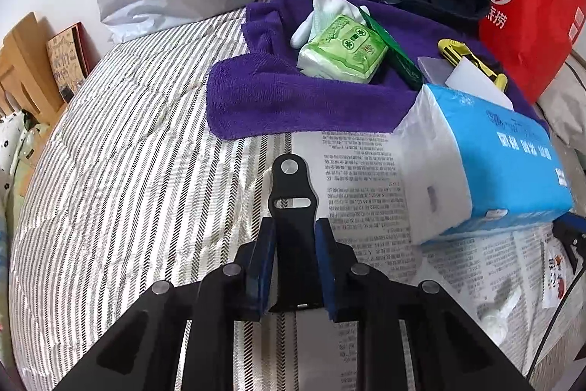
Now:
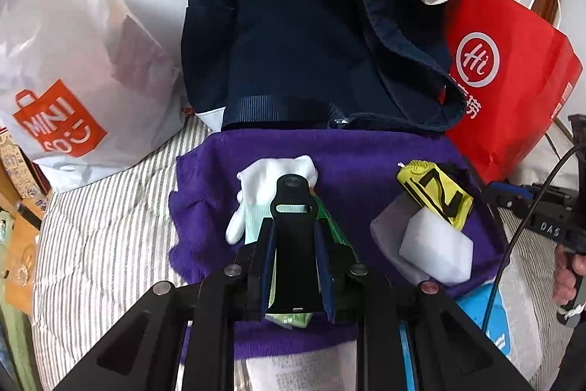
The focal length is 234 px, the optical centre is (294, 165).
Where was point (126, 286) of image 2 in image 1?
[177, 79]
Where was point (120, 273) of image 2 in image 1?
[174, 72]
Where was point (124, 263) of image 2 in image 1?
[181, 66]
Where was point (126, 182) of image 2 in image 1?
[197, 26]
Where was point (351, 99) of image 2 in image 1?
out of view
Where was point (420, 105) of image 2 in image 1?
[455, 7]
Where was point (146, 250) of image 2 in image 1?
[208, 56]
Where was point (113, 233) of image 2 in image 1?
[177, 51]
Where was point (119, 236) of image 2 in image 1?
[182, 52]
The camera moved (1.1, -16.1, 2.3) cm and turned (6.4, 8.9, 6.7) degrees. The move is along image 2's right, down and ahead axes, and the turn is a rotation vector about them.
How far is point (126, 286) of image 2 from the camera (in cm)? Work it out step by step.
In image 1: (177, 79)
Lens distortion: too large to triangulate
Estimated depth ≈ 15.9 cm
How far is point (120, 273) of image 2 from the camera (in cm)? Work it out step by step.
In image 1: (174, 72)
Lens distortion: too large to triangulate
Estimated depth ≈ 16.5 cm
